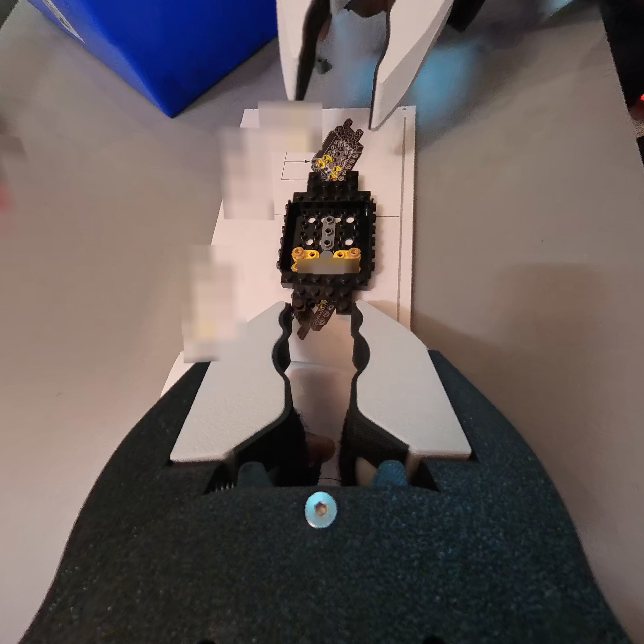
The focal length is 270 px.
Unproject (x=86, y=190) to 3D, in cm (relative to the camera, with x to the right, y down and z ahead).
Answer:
(-18.1, -10.1, 20.7)

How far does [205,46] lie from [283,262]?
0.19 metres

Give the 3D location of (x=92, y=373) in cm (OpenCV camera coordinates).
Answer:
(-13.8, 3.1, 16.2)

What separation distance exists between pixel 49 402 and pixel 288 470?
0.15m

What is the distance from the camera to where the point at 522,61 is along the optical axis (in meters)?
0.20

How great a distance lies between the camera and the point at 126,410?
153 mm

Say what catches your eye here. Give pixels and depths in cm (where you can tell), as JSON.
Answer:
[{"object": "white instruction sheet", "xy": [406, 244], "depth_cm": 16.2}, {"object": "black brick model", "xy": [329, 244], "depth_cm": 16.2}, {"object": "grey tabletop", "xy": [522, 278], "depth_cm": 15.1}, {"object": "yellow bricks", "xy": [303, 254]}, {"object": "blue bin", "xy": [167, 45], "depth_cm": 18.6}]

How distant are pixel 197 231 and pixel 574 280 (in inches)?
9.04

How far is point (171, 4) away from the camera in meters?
0.17

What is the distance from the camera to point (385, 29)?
0.732 feet

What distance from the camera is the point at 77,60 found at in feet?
0.84

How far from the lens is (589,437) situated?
0.12 metres

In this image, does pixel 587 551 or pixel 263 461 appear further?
pixel 587 551

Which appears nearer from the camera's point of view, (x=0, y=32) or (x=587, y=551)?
(x=587, y=551)

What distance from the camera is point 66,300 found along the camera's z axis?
17.9 cm

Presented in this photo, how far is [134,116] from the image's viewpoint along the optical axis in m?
0.23

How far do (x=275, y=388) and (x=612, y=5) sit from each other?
384 millimetres
